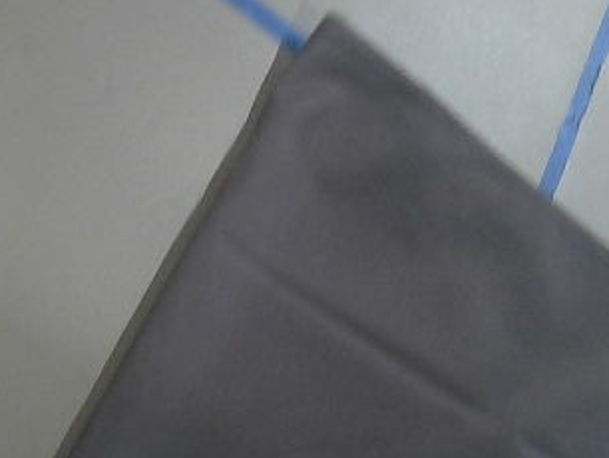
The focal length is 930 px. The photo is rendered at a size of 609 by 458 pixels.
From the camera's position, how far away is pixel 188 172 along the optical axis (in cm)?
37.4

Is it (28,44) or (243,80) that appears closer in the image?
(28,44)

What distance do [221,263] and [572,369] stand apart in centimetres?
18.3

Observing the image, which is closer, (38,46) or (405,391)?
(38,46)

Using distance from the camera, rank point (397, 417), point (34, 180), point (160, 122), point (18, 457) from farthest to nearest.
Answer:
point (397, 417) → point (160, 122) → point (34, 180) → point (18, 457)

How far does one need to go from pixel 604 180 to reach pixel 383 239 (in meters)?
0.134

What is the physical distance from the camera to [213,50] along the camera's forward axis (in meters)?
0.387

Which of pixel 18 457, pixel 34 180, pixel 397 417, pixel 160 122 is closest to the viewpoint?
pixel 18 457

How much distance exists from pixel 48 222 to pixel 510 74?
23.4cm

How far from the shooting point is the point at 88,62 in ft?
1.189

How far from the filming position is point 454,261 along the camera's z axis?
425 millimetres

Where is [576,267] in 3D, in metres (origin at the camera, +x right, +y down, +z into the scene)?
(0.132, 0.019, 0.456)

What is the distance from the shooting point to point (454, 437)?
0.407m

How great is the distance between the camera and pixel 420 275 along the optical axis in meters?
0.415

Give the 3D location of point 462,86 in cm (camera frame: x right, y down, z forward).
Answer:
(7.3, -6.6, 44.3)

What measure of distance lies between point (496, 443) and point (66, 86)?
24.1 cm

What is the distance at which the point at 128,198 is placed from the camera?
14.21 inches

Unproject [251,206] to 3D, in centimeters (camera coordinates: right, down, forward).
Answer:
(-2.2, -0.9, 38.5)

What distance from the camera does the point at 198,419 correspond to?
358 mm

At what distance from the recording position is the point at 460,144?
43.7cm

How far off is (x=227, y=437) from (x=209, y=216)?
89 millimetres

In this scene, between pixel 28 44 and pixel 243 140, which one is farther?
pixel 243 140

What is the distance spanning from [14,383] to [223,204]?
110 mm
